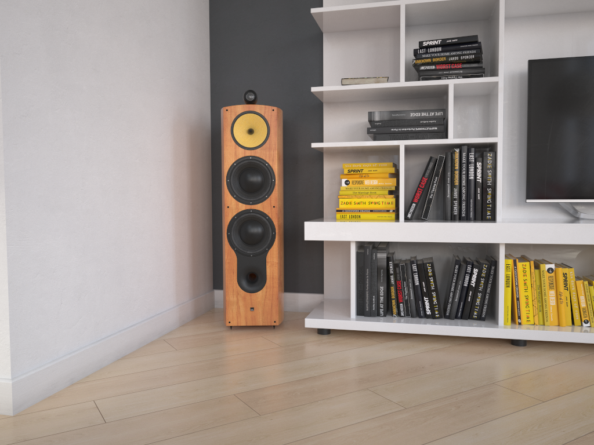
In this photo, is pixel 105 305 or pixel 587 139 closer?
pixel 105 305

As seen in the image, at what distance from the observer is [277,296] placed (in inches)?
91.4

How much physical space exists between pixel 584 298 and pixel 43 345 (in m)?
1.99

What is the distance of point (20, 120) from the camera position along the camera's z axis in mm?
1473

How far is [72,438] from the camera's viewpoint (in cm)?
130

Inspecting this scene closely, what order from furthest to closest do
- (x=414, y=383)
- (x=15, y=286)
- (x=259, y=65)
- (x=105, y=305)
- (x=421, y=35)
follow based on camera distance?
(x=259, y=65) > (x=421, y=35) > (x=105, y=305) > (x=414, y=383) > (x=15, y=286)

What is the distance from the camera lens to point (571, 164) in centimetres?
225

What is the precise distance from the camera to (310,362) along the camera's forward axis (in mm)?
1883

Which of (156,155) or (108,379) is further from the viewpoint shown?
(156,155)

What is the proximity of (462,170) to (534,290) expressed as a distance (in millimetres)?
575

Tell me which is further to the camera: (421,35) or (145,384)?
(421,35)

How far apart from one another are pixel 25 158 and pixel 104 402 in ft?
2.47

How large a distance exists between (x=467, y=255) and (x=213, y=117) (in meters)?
1.50

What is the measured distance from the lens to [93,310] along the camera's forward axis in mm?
1804

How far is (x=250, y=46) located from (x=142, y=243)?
1242mm

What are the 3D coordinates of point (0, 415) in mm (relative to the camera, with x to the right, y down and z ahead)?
(-826, 540, 1435)

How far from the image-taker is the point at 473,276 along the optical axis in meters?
2.17

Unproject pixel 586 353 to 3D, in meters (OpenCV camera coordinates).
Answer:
(1.11, 0.50, 1.98)

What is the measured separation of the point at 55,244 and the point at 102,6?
881 mm

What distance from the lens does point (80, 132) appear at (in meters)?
1.73

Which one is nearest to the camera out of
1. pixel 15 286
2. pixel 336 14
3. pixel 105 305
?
pixel 15 286

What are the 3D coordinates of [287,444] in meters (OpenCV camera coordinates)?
(-0.02, 0.54, 1.26)

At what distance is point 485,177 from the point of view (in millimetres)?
2203
